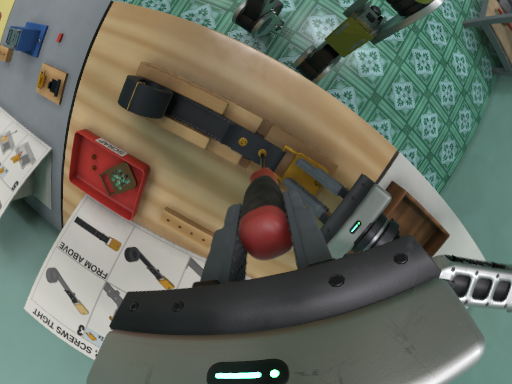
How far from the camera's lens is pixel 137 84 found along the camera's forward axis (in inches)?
7.99

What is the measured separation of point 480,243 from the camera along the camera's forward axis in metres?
0.76

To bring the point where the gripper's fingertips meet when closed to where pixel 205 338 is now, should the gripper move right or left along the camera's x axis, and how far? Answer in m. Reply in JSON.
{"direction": "left", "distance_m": 0.020}

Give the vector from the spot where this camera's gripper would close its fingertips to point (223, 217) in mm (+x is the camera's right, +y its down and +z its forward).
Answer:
(-67, 35, 242)

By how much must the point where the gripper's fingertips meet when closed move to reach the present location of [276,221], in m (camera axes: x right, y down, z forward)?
(0.004, 0.003, -0.039)

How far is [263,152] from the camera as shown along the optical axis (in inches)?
11.74

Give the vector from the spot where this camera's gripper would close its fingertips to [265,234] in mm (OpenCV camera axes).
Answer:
(-2, 10, -39)

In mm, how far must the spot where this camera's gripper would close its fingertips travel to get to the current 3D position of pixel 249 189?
19

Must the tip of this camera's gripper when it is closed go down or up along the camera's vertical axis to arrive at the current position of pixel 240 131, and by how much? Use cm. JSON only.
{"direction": "up", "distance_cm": 9.7}

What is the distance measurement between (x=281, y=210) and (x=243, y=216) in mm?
22

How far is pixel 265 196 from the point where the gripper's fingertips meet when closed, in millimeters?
21

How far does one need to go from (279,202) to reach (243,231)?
31 mm

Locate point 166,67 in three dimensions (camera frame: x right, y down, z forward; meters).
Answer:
(-0.143, -0.199, 0.283)

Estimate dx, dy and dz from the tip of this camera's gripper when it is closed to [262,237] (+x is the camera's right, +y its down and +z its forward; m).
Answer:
(-0.003, 0.012, -0.039)

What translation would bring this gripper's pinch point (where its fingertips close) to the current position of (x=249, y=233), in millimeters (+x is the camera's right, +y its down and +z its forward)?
(-10, 10, -37)

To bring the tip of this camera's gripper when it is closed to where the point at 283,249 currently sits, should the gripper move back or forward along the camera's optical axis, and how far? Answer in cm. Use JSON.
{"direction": "back", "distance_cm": 3.4}

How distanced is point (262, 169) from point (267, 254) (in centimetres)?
9.4

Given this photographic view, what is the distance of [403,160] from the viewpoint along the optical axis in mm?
339

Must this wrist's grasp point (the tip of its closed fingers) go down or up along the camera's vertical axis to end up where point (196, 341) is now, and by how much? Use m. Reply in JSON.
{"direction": "down", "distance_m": 0.028}

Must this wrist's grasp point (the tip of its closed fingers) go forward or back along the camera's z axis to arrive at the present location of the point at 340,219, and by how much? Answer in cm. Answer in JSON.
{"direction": "forward", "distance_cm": 9.5}
